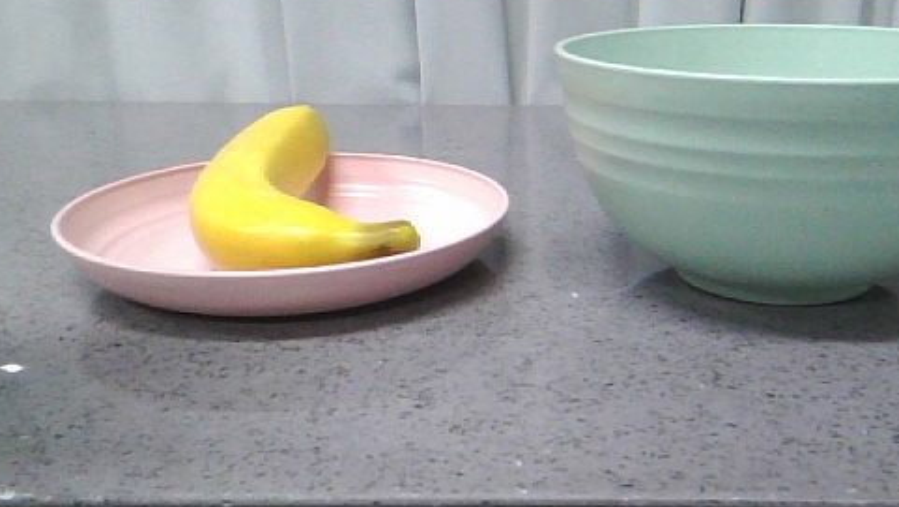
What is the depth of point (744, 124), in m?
0.302
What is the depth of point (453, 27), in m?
0.802
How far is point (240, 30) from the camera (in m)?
0.831
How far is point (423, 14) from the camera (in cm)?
80.4
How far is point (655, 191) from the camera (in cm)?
33.5
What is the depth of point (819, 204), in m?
0.312
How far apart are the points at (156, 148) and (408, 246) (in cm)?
62.0
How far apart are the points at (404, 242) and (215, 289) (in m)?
0.070
